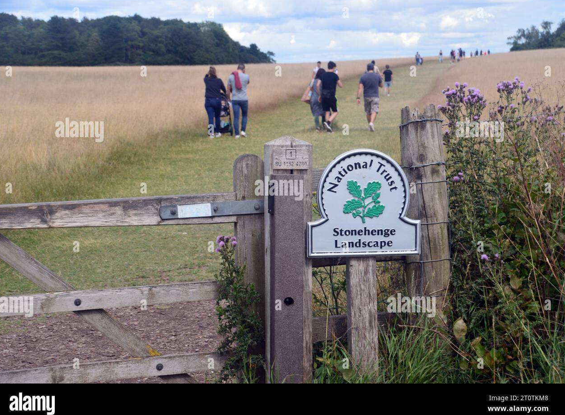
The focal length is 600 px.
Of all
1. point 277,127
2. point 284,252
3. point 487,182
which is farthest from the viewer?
point 277,127

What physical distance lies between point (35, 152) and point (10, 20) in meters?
56.7

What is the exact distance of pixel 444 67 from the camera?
57764 mm

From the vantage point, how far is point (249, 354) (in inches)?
140

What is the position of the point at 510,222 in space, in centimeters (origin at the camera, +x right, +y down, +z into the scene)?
(142, 10, 375)

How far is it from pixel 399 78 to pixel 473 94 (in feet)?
144

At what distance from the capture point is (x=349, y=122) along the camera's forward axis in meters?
20.1

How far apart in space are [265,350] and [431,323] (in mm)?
1002

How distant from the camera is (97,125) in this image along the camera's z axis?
14917 mm

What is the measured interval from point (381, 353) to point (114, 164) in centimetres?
976

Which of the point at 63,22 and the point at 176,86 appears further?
the point at 63,22

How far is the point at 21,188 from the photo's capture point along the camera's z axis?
9367 millimetres

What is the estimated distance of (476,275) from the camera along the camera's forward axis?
3.77 metres

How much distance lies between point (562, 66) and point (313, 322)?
97.6ft

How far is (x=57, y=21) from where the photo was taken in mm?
67982

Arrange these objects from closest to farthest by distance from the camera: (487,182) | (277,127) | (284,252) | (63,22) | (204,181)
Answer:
1. (284,252)
2. (487,182)
3. (204,181)
4. (277,127)
5. (63,22)

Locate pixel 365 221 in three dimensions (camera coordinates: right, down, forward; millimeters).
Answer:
(460, 80, 3346)

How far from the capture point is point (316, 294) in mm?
5148

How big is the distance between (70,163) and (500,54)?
7415 centimetres

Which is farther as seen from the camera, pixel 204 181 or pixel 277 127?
pixel 277 127

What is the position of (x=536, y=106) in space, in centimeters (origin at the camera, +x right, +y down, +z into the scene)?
(187, -74, 443)

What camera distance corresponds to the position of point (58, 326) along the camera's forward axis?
5.44 meters
